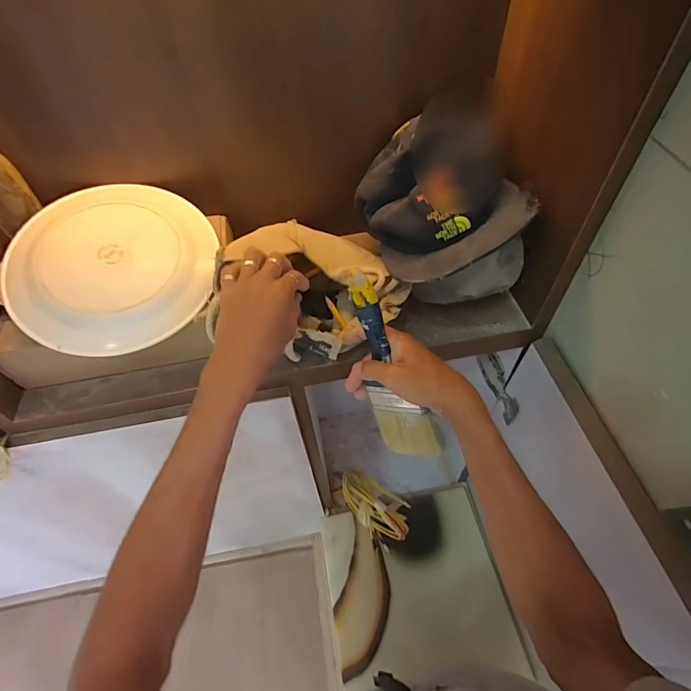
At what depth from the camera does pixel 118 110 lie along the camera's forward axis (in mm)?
481

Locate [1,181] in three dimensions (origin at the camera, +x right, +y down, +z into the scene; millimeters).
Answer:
(-392, -187, 460)

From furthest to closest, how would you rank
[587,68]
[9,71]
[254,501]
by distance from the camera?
[254,501] → [9,71] → [587,68]

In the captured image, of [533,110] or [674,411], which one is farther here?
[533,110]

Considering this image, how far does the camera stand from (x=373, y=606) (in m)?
0.824

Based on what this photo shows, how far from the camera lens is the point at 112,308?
0.451 meters

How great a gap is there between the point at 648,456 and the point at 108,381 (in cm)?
60.9

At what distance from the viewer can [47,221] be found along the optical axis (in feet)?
1.566

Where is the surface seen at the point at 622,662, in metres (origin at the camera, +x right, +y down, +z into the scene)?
(0.214, 0.245, 0.312)

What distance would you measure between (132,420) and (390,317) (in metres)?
0.340

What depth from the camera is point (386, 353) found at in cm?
42.9

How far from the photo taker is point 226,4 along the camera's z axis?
1.462ft

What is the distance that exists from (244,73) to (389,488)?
87.9cm

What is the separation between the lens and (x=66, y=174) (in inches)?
19.57

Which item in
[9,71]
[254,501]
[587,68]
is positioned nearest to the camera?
[587,68]

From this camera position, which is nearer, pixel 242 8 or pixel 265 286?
pixel 265 286

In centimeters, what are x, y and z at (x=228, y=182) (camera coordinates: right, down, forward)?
(-16.3, -22.7, 55.9)

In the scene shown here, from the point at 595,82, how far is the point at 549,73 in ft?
0.219

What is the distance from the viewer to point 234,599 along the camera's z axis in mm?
962

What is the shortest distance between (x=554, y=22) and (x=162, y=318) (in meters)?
0.500

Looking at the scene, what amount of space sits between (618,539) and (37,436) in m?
0.663

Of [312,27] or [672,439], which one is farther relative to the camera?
[312,27]

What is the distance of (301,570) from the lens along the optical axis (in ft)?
3.294
